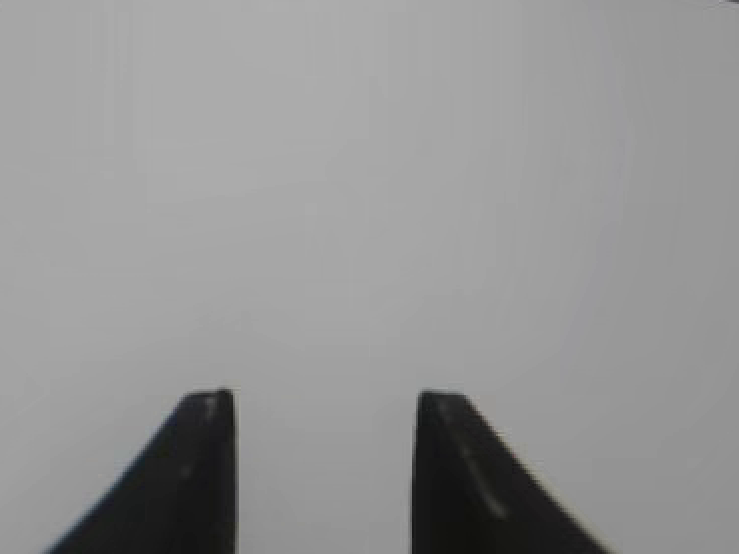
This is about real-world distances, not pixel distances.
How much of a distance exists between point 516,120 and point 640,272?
0.379 feet

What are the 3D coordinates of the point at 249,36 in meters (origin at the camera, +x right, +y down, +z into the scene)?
(-0.070, -0.140, 0.560)

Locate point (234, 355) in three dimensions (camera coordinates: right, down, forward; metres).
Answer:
(-0.057, 0.033, 0.414)

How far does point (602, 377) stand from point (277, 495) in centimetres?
15.8

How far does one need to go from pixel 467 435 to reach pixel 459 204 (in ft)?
1.308

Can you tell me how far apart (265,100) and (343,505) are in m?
0.238

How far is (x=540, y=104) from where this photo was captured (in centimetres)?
56.7

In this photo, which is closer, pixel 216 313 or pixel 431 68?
pixel 216 313

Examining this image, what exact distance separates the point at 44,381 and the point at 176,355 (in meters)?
0.053

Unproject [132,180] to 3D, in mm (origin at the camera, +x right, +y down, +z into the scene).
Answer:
(-115, -47, 469)

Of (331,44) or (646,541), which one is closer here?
(646,541)

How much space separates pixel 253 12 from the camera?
1.893ft

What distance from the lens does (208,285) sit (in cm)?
43.5

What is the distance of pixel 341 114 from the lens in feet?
1.739

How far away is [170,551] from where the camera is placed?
0.083 meters

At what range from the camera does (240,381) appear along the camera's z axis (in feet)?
1.334

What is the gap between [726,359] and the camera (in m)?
0.467

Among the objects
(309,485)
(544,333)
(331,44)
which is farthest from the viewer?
(331,44)

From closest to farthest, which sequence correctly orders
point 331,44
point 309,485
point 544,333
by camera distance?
point 309,485 < point 544,333 < point 331,44

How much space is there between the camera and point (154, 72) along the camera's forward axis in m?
0.524

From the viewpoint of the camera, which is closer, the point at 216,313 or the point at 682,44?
the point at 216,313

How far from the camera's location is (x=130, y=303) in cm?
42.1
